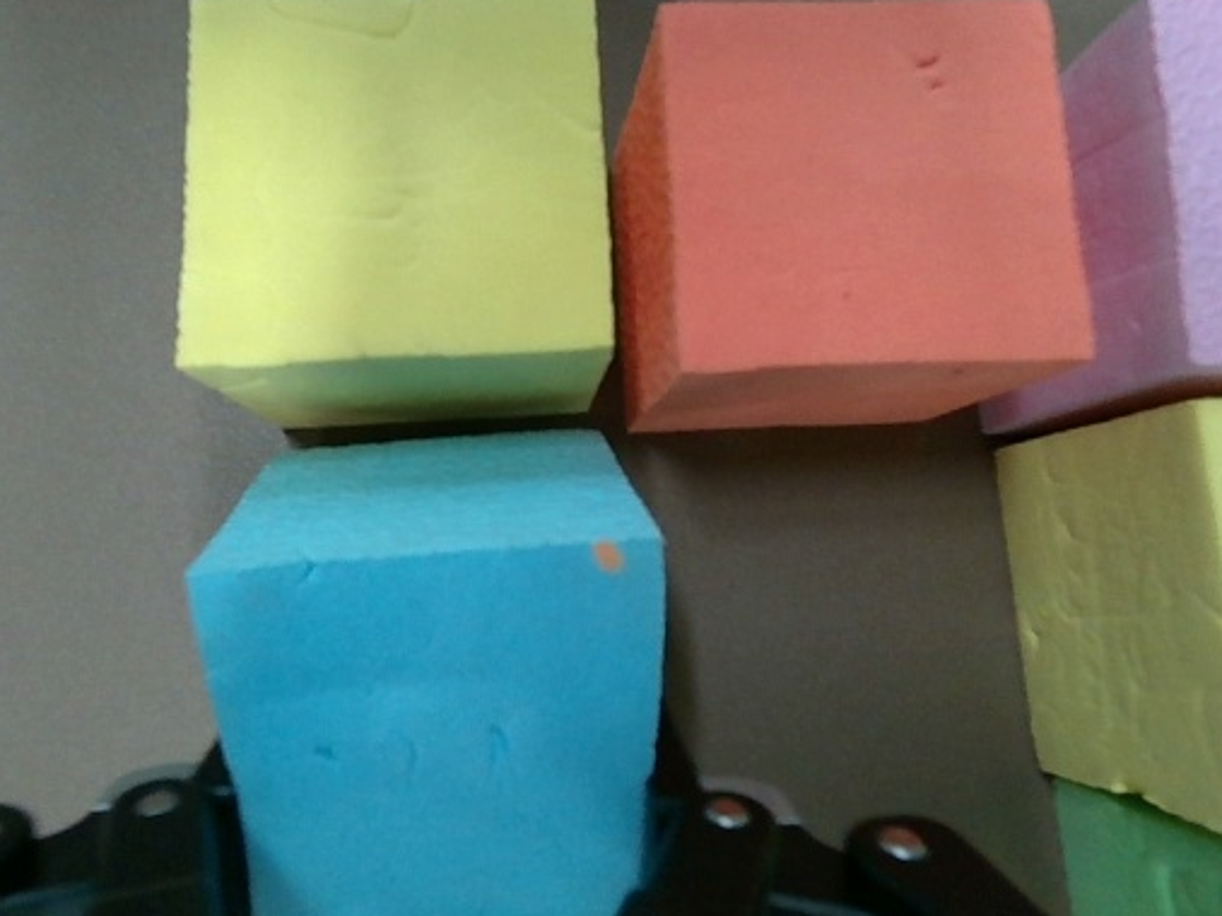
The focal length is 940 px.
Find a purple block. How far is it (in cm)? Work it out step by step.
Pixel: (1172, 100)
Edge pixels: (1132, 10), (1132, 408)
Apparent size = 408 − 10 = 398 px
Actual size ≈ 6.2 cm
Depth = focal length × actual size ÷ apparent size = 940 × 6.2 ÷ 398 = 14.6 cm
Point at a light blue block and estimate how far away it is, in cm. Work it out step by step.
Pixel: (432, 618)
Edge pixels: (217, 716), (660, 695)
Apparent size = √((660 − 217)² + (716 − 695)²) = 443 px
Actual size ≈ 5.5 cm
Depth = focal length × actual size ÷ apparent size = 940 × 5.5 ÷ 443 = 11.7 cm
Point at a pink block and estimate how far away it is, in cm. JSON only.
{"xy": [844, 232], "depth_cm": 13.7}
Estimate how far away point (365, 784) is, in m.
0.118
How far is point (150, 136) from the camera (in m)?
0.202
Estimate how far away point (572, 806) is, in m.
0.120
